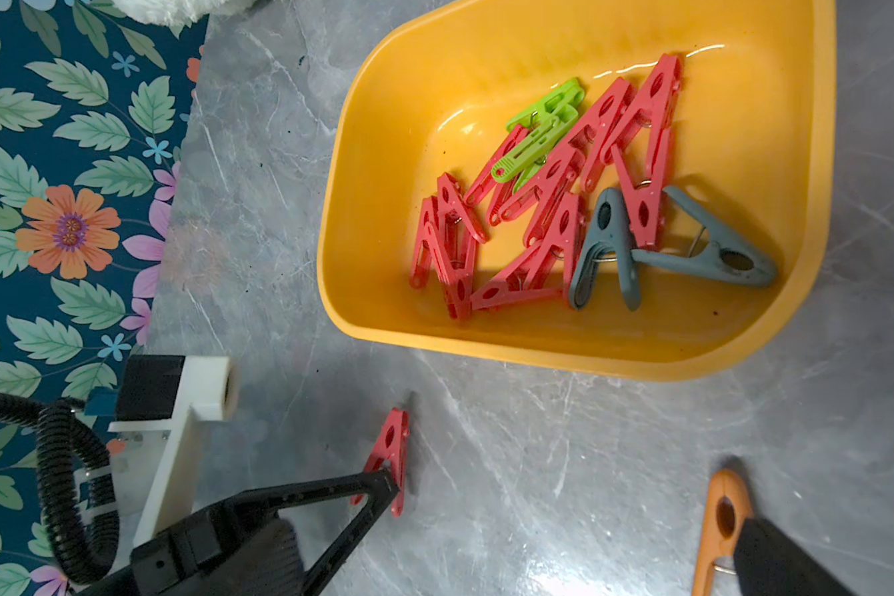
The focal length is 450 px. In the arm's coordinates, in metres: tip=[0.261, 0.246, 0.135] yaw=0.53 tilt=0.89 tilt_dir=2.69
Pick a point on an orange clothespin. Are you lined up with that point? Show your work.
Orange clothespin: pixel (729, 508)
Where the gripper would land, going straight down: (670, 473)
Gap right in the image ≈ 0.023 m
Gap up in the image ≈ -0.010 m
Image right, in the arm's axes = (cos(yaw), sin(yaw)) = (cos(0.53), sin(0.53)) = (0.863, 0.506)
Image up, in the arm's axes = (-sin(yaw), cos(yaw)) = (-0.506, 0.863)
Move = gap right × image right + gap up × image up = 0.023 × (0.863, 0.506) + (-0.010) × (-0.506, 0.863) = (0.025, 0.003) m
Goal = tip + move = (0.261, 0.246) + (0.025, 0.003) = (0.286, 0.249) m
Distance to move = √(0.025² + 0.003²) = 0.025 m
Lined up (within 0.02 m)? 0.025 ≥ 0.02, so no
